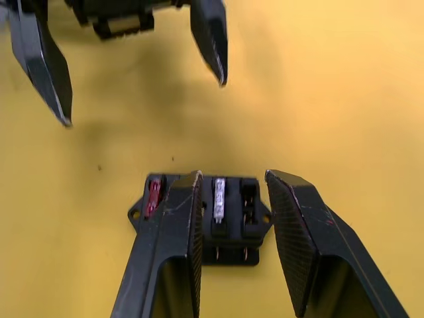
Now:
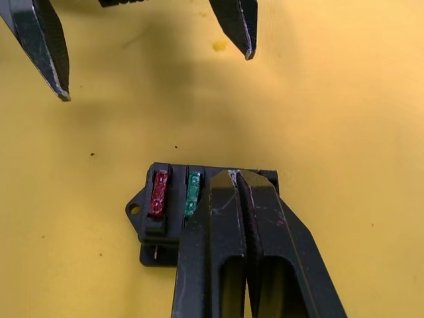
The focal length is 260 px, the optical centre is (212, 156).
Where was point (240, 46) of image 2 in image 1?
[216, 73]
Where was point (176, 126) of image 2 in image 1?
[171, 141]
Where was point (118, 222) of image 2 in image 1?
[121, 226]
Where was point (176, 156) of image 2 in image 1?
[171, 168]
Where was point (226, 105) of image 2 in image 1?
[215, 121]
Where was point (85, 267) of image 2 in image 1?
[93, 266]
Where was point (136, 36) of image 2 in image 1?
[134, 62]
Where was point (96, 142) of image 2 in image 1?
[101, 157]
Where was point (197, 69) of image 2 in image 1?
[189, 90]
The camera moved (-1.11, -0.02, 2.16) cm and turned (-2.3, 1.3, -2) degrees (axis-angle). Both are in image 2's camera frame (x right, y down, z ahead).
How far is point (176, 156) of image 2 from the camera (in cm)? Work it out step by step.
Match in image 1: (171, 168)
Lens distortion: small
Without the rotation = (171, 168) rotated by (2.3, -1.3, 2) degrees = (165, 156)
Shift in x = 165 − 176 = -11 px
Pixels from centre = 165 − 212 = -47 px
Depth = (focal length × move right − pixels from centre × move ahead) ÷ shift = (260 × (-1.11) − (-47) × 2.16) ÷ (-11) = (-288.6 − (-101.52)) ÷ (-11) = -187.08 ÷ (-11) = 17.0 cm
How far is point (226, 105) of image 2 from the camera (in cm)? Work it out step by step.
Match in image 1: (215, 121)
Lens distortion: small
Without the rotation = (215, 121) rotated by (2.3, -1.3, 2) degrees = (211, 110)
Shift in x = 211 − 226 = -15 px
Pixels from centre = 211 − 212 = -1 px
Depth = (focal length × move right − pixels from centre × move ahead) ÷ shift = (260 × (-1.11) − (-1) × 2.16) ÷ (-15) = (-288.6 − (-2.16)) ÷ (-15) = -286.44 ÷ (-15) = 19.1 cm
